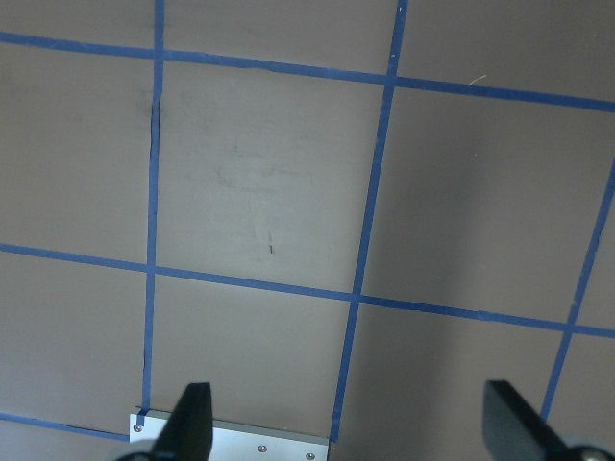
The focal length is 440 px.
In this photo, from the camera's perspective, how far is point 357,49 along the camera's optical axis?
0.443 meters

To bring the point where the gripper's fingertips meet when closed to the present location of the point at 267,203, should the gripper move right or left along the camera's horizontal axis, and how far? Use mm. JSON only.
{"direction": "left", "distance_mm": 60}

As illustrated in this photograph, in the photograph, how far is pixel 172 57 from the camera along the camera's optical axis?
1.504ft

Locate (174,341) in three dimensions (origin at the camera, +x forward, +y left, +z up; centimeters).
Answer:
(53.8, 16.6, -13.5)

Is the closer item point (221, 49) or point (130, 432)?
point (221, 49)

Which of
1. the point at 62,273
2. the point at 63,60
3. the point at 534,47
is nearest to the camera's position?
the point at 534,47

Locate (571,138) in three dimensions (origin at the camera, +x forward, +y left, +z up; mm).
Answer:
(447, -261, 92)

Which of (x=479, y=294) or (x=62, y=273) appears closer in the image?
(x=479, y=294)

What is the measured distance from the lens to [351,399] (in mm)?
537

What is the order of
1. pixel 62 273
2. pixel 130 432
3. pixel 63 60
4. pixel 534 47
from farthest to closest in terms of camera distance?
pixel 130 432, pixel 62 273, pixel 63 60, pixel 534 47

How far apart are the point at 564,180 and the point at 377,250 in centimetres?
20.5

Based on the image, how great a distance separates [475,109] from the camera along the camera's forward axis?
44.8cm

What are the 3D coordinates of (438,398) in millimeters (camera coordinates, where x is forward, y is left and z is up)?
(528, -151, -200)

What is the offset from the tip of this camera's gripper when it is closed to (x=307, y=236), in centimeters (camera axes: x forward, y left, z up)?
(33.3, 1.6, 5.1)

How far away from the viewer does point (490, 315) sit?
0.498m

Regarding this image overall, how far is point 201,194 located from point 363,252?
191 millimetres

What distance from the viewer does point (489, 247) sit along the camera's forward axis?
48.0 centimetres

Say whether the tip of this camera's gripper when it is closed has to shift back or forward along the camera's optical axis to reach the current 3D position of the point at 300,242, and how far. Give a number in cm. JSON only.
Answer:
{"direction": "forward", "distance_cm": 33.5}

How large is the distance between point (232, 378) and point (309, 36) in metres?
0.400

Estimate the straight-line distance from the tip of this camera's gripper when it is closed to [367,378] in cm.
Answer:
39.1

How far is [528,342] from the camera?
0.502 meters

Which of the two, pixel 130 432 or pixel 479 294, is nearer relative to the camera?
pixel 479 294

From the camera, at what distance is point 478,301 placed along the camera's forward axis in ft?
1.624

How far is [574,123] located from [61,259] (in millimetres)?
582

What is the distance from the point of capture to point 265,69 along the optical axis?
1.491 feet

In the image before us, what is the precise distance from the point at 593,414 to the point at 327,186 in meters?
0.410

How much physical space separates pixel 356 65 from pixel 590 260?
322mm
